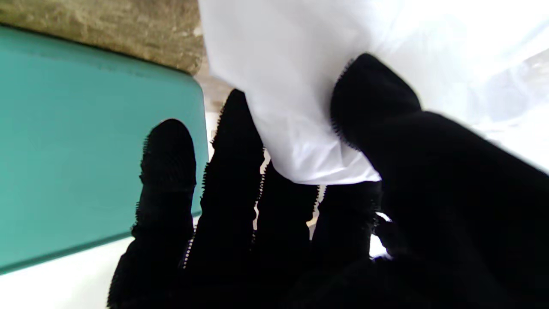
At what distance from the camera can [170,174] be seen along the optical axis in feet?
0.324

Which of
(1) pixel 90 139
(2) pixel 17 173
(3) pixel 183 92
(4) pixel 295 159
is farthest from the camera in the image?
(3) pixel 183 92

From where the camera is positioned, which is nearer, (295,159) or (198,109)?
(295,159)

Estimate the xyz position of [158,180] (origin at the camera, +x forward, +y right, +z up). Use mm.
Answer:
(97, -45, -11)

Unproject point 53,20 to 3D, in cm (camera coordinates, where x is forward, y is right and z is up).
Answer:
(14.4, -13.4, 8.3)

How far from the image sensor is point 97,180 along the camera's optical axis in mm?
171

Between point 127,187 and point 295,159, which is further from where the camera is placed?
point 127,187

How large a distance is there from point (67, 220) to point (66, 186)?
22mm

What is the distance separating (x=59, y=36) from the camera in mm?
164

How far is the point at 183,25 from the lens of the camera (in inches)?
6.13

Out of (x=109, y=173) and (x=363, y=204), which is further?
(x=109, y=173)

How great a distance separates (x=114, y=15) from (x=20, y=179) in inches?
4.54

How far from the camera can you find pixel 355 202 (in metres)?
0.098

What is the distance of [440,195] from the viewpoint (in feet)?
0.184

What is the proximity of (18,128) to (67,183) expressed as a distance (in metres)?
0.042

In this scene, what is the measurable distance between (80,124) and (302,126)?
0.546 ft

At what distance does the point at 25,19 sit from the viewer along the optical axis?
0.141 m

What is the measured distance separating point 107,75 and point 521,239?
0.234 metres

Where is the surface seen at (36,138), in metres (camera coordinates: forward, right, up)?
(0.147, -0.146, 0.010)

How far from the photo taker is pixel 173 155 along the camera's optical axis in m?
0.099

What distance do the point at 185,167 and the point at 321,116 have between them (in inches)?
2.40

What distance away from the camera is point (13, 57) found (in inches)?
5.50

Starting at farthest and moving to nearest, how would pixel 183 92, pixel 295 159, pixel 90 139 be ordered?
pixel 183 92 > pixel 90 139 > pixel 295 159
